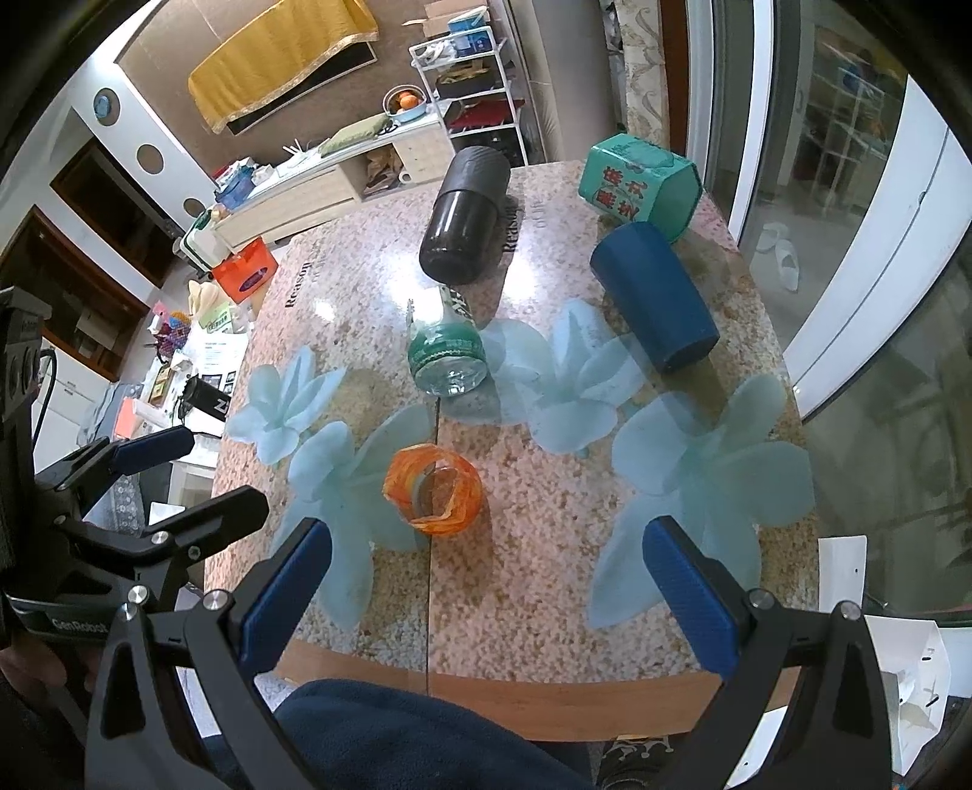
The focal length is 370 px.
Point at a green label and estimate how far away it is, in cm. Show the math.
Pixel: (447, 350)
Edge pixels: (408, 335), (473, 322)
Size in pixels = √((473 − 408)² + (335 − 322)²) = 66 px
Actual size ≈ 5.4 cm
Distance = focal length × actual size / size in pixels = 370 × 5.4 / 66 = 30.3 cm
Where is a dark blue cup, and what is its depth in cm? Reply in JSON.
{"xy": [657, 298], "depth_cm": 25.8}
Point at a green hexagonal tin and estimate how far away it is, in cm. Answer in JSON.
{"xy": [638, 186], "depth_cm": 27.3}
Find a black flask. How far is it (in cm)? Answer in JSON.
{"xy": [463, 216], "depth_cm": 33.9}
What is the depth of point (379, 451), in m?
0.336
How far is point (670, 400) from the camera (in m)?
0.284
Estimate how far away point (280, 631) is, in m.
0.074
